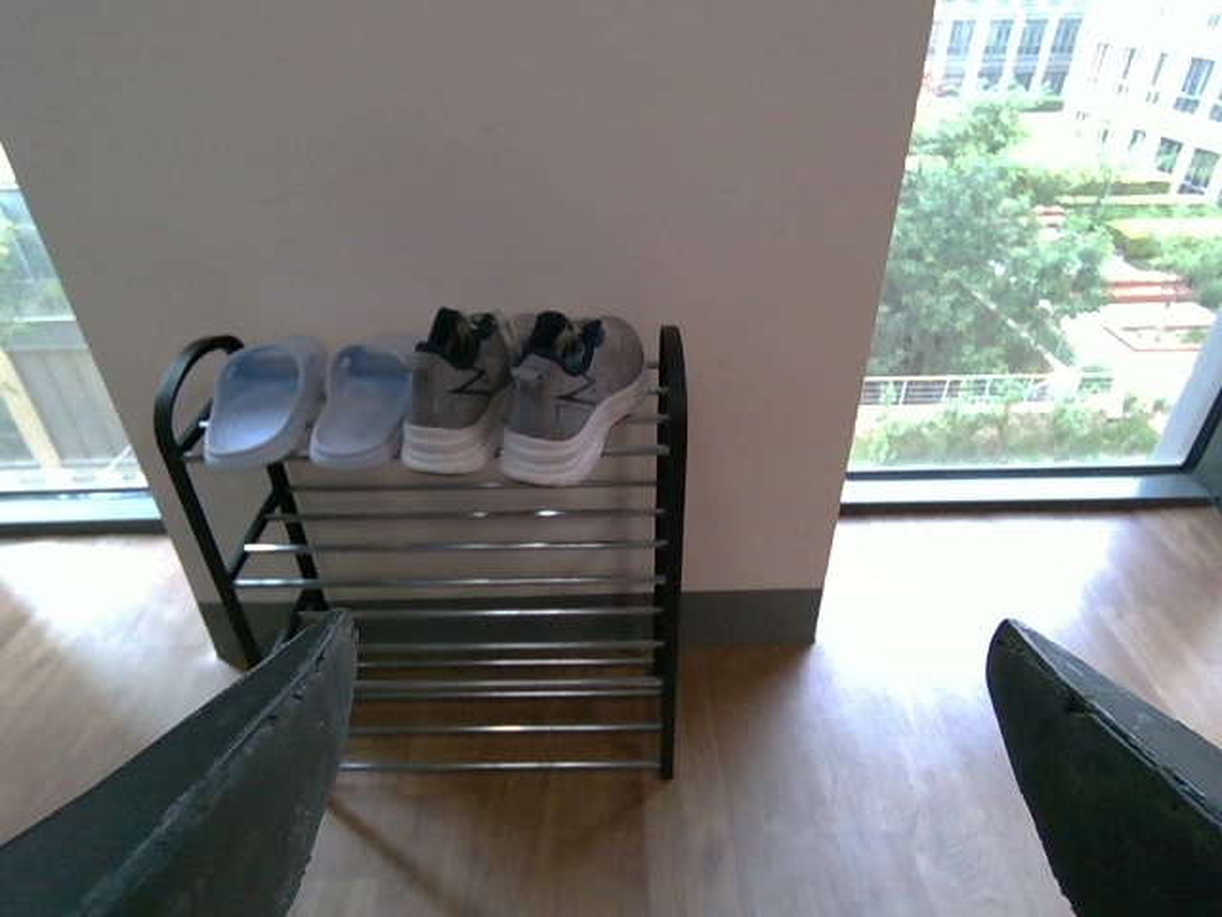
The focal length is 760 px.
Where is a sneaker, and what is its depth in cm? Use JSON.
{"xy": [579, 373], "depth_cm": 65.0}
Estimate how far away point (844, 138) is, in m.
0.666
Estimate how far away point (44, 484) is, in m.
1.377
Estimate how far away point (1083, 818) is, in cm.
8.2
